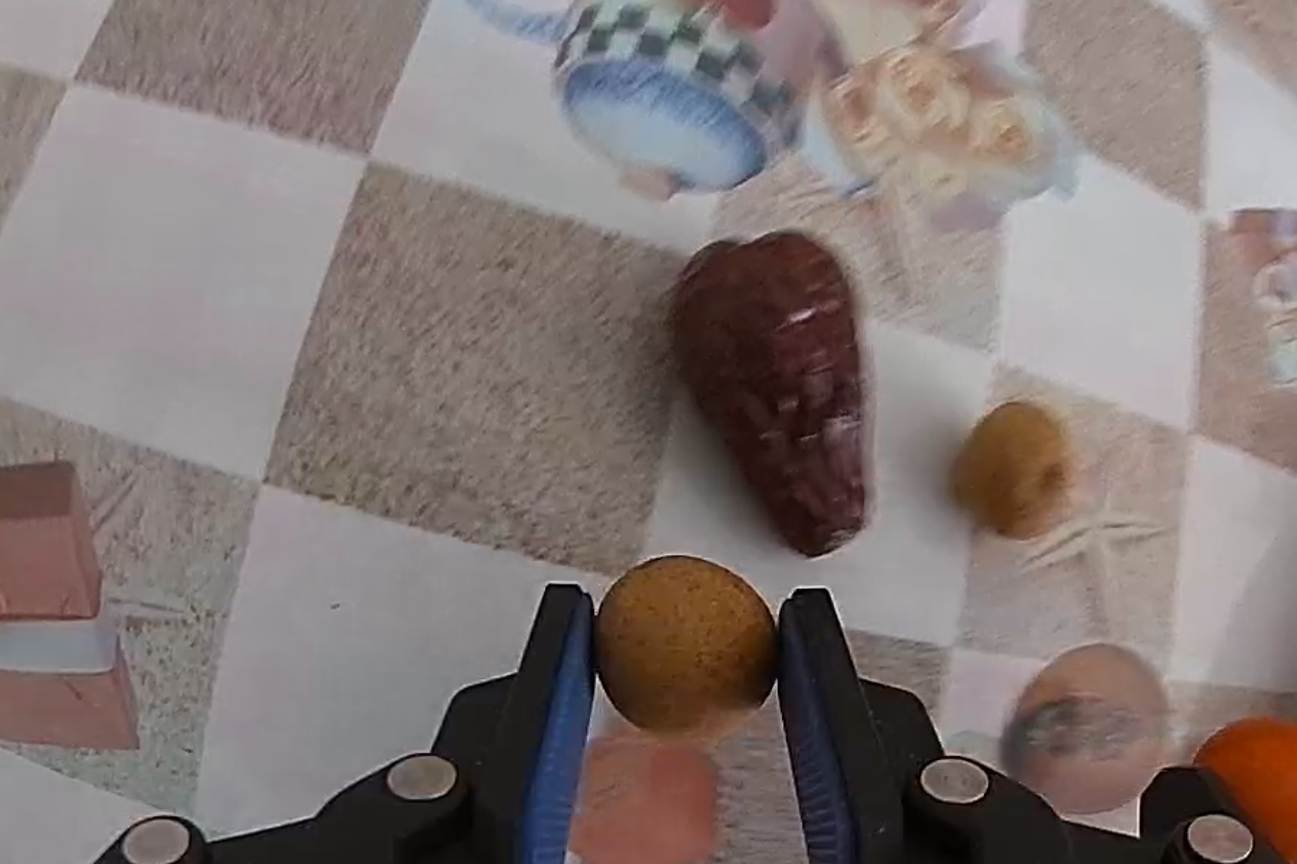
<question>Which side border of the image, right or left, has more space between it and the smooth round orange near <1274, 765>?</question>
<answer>left</answer>
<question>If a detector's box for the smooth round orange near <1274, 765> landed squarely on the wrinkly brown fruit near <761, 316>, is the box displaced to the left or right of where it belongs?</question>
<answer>left</answer>
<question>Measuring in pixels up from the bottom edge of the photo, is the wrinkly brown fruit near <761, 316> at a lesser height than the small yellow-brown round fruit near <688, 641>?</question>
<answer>no</answer>
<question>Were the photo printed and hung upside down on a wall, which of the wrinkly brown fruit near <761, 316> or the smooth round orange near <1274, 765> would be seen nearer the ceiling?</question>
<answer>the smooth round orange</answer>
